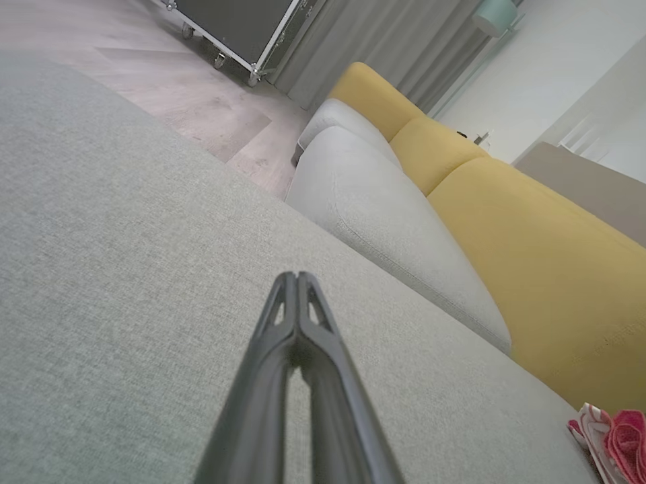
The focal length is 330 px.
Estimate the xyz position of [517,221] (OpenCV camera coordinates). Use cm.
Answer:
(61.6, -6.4, 109.6)

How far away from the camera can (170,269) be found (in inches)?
7.68

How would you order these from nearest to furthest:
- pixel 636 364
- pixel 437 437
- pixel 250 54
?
pixel 437 437, pixel 636 364, pixel 250 54

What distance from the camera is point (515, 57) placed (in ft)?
8.401

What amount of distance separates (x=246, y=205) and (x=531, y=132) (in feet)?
6.598

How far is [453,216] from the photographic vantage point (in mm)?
1400

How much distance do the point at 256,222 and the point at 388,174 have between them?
0.922 metres

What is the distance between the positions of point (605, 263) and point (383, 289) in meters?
0.707

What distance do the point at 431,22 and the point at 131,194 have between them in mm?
3675

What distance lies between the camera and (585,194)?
135.8cm

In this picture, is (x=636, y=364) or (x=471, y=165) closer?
(x=636, y=364)

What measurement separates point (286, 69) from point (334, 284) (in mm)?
3452

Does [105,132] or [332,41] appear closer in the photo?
[105,132]

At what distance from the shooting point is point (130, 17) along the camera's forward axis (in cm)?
193.9

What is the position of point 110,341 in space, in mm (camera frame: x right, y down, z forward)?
(-98, 46, 141)

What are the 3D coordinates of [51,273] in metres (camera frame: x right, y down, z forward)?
(-0.131, 0.015, 0.145)

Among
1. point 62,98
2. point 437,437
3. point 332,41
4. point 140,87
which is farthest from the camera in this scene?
point 332,41

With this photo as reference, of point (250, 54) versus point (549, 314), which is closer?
point (549, 314)

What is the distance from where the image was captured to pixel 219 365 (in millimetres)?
169

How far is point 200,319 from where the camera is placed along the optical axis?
0.181 m

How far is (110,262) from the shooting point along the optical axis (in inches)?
6.72

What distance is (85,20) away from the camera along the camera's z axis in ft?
4.720

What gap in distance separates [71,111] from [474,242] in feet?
3.915
